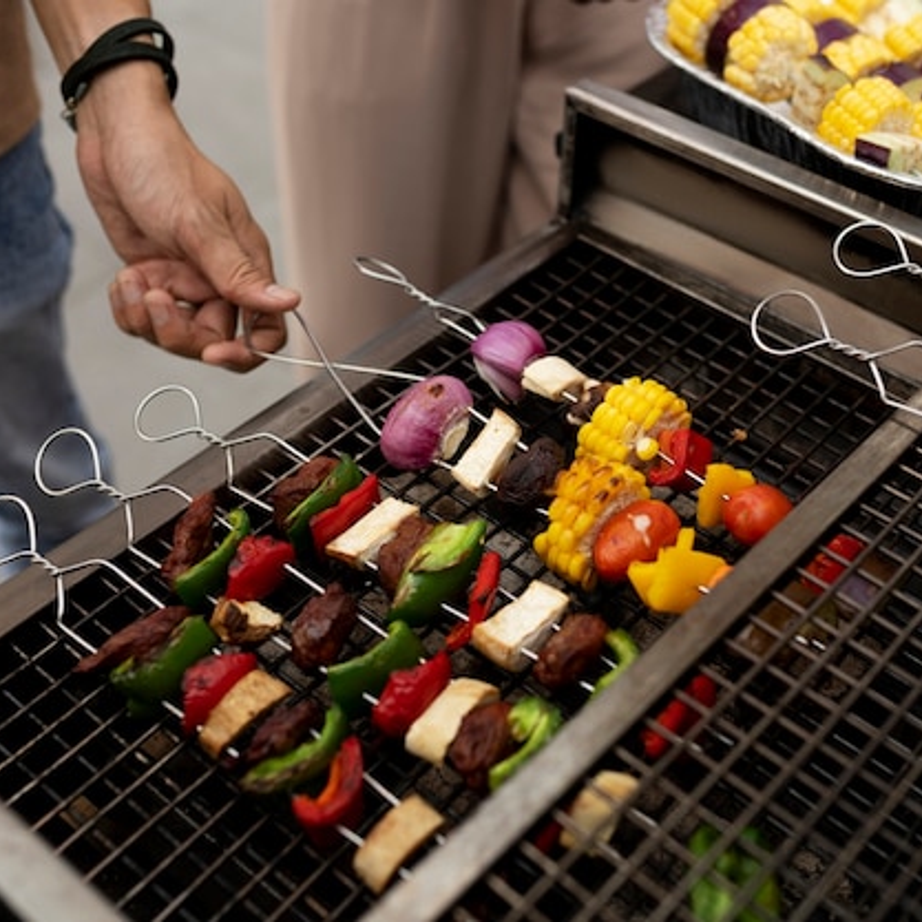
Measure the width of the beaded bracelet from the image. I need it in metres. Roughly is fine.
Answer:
It's about 0.06 meters across.
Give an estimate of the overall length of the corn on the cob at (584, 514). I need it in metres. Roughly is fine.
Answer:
Best guess, 0.05 meters.
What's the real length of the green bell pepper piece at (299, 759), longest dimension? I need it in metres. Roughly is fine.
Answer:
I'd guess 0.04 meters.
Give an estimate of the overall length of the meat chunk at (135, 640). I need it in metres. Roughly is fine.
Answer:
It comes to about 0.05 meters.
